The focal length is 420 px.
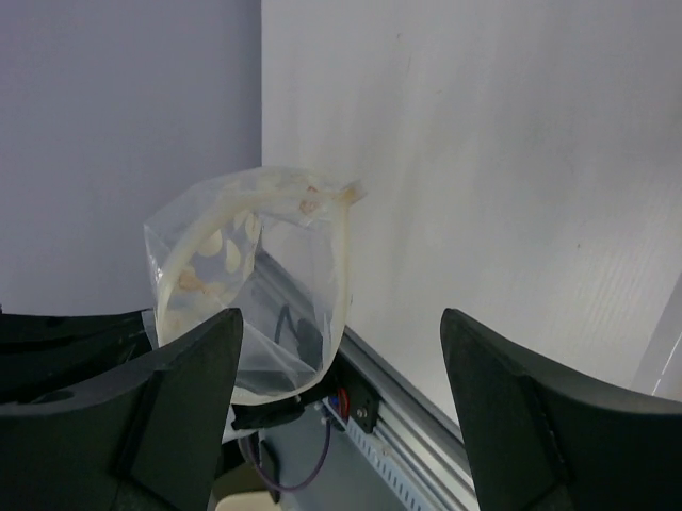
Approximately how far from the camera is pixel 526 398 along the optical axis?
0.079m

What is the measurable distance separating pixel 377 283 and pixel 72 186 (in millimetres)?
470

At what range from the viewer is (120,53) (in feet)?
1.873

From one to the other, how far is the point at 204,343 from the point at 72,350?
178 millimetres

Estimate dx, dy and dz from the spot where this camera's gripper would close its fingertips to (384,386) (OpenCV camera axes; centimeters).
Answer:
(4.8, 13.3, 35.0)

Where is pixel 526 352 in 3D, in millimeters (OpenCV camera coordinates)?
(43, 22, 99)

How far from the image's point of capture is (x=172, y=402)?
0.291 feet

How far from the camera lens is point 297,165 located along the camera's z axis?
0.589m

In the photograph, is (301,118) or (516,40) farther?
(301,118)

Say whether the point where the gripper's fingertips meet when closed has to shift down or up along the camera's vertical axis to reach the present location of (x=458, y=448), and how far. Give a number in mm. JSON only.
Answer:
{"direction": "down", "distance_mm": 170}

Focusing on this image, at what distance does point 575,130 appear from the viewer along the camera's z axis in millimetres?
266

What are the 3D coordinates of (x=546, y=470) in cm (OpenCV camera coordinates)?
(3.5, 3.7, 7.2)

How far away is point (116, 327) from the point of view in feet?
0.803

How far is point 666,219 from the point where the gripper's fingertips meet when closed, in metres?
0.207

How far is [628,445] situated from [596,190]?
0.253m

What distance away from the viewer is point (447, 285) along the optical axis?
0.388m

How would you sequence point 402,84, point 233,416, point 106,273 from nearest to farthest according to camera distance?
point 402,84, point 233,416, point 106,273

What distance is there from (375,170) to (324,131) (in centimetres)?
11.0

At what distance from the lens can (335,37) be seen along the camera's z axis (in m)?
0.462

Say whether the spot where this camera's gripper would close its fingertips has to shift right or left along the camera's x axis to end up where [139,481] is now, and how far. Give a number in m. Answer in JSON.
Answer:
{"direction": "left", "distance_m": 0.035}

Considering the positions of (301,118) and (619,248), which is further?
(301,118)

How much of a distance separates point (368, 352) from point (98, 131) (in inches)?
19.33

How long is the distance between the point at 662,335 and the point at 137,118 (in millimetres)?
669

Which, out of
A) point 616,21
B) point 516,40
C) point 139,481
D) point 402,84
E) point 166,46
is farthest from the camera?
point 166,46

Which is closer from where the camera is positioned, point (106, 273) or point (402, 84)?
point (402, 84)

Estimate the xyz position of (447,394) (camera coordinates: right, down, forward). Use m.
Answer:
(0.102, 0.135, 0.417)

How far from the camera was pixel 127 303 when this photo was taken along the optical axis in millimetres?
715
